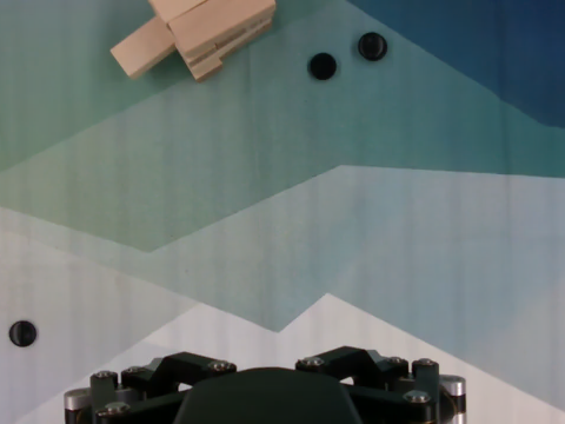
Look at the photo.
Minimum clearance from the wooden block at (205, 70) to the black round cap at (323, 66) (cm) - 7.2 centimetres
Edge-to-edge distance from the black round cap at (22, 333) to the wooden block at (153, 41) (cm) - 21.9 centimetres
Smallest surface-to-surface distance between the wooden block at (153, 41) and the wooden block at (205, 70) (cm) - 1.7 centimetres
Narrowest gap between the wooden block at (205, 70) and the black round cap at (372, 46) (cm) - 11.3 centimetres
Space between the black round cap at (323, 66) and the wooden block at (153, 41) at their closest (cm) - 10.9 centimetres
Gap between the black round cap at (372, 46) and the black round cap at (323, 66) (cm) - 2.0 centimetres
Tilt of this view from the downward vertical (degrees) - 2°
